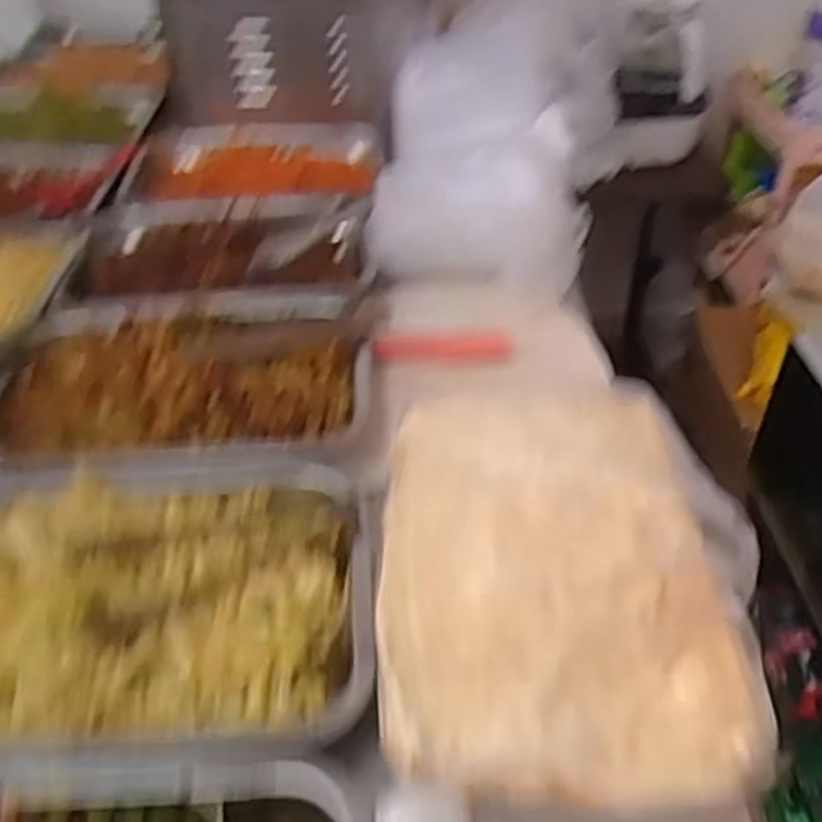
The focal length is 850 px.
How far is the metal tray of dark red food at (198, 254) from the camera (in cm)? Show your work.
Opposite edges: (83, 254), (359, 238)
Physical span ≈ 27.9 cm
Apparent span = √((359 - 83)² + (254 - 238)²) = 276 px
Depth = focal length × physical span / apparent span = 850 × 27.9 / 276 = 85.9 cm
